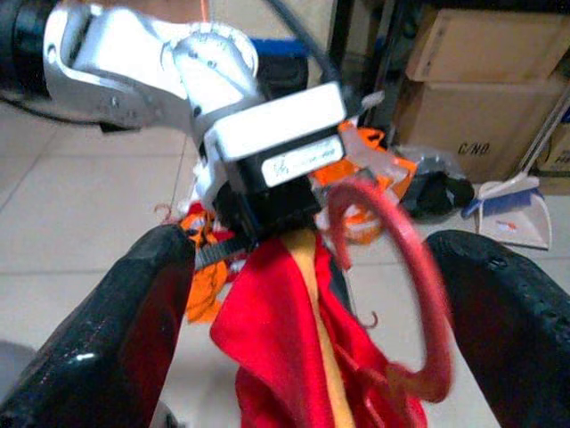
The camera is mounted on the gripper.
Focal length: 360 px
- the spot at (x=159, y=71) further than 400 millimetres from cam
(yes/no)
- No.
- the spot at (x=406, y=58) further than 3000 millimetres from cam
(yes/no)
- No.
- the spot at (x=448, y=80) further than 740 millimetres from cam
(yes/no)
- Yes.
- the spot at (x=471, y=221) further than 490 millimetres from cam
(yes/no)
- Yes.
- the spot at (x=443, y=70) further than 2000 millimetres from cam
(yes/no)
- No.
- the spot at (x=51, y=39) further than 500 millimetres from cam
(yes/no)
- No.
